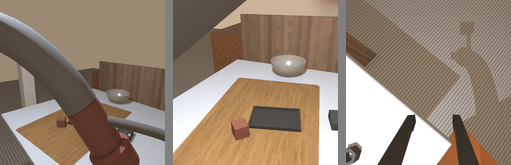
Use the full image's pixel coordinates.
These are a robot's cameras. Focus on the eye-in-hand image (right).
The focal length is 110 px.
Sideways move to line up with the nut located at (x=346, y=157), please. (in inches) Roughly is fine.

6 inches left.

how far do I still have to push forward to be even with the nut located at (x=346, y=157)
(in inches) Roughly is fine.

1 inch.

